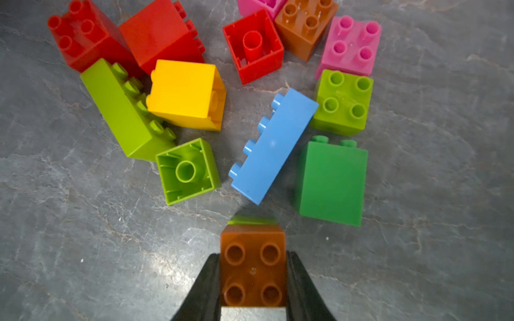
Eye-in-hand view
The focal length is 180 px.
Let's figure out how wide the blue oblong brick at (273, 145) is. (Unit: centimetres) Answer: The true width of the blue oblong brick at (273, 145) is 1.9 centimetres.
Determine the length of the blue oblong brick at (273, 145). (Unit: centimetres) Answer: The longest side of the blue oblong brick at (273, 145) is approximately 6.3 centimetres.
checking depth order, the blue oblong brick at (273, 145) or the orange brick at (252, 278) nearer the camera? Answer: Comparing the blue oblong brick at (273, 145) with the orange brick at (252, 278), the nearer to the camera is the orange brick.
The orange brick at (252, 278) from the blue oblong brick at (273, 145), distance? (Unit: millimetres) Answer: The straight-line distance between the orange brick at (252, 278) and the blue oblong brick at (273, 145) is 62 millimetres.
